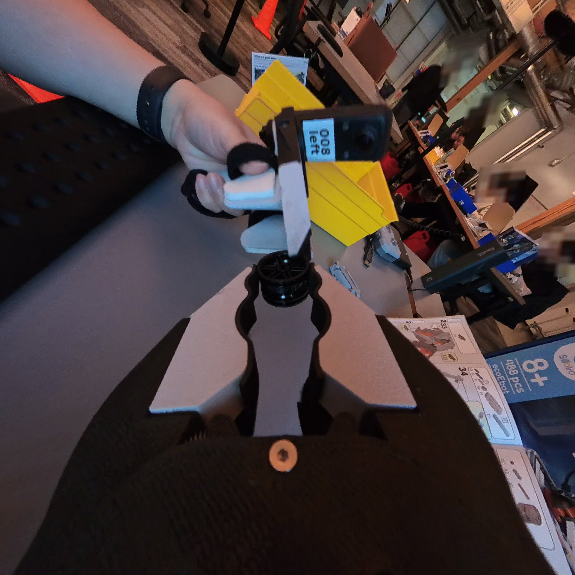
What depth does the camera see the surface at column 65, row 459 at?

about 13.5 cm

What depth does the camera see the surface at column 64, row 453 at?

about 13.5 cm

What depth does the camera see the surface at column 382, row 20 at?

about 495.7 cm

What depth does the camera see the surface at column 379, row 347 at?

about 8.0 cm

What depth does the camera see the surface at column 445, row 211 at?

about 244.7 cm

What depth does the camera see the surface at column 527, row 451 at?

about 23.5 cm

